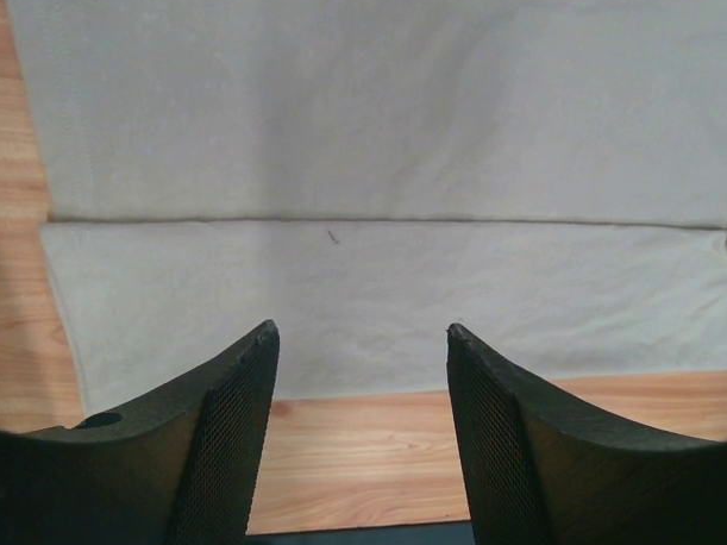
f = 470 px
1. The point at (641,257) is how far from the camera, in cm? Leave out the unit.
29.5
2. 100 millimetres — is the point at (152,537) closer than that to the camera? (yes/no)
Yes.
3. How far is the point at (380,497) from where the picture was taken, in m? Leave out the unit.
0.345
